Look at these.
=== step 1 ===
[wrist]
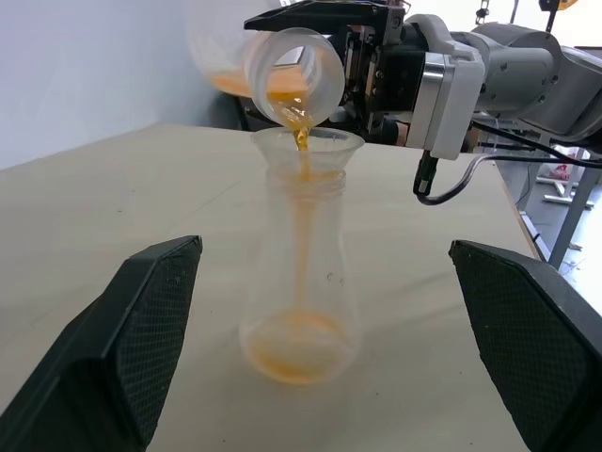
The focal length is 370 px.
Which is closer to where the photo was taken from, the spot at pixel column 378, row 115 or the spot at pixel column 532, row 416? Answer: spot at pixel column 532, row 416
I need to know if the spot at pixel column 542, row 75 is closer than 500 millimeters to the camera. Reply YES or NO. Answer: YES
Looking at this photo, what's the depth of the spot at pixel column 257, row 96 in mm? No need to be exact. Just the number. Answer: 181
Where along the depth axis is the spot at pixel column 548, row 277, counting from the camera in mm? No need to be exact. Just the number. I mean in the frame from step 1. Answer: 71
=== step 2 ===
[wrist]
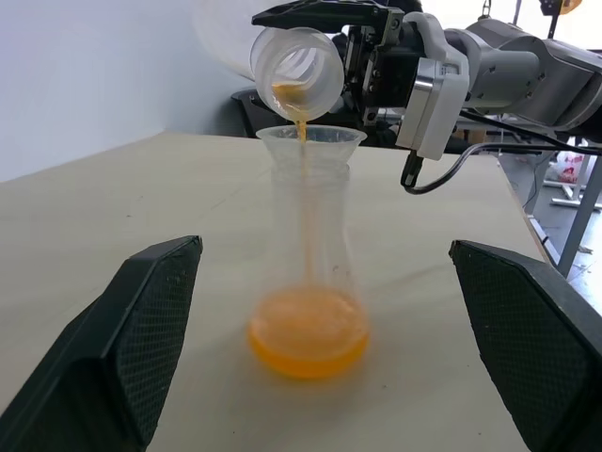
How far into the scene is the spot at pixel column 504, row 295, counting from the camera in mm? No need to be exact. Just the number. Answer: 77
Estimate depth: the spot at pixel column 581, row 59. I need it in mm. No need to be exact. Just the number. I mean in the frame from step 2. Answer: 251
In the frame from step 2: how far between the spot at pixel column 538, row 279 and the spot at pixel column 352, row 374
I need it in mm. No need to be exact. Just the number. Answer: 192
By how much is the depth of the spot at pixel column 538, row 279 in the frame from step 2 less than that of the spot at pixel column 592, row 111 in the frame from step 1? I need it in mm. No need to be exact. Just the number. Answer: 176
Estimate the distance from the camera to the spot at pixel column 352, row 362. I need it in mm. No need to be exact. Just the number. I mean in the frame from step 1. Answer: 244
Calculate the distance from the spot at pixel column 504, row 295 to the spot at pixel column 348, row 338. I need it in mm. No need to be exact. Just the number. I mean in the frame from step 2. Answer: 189
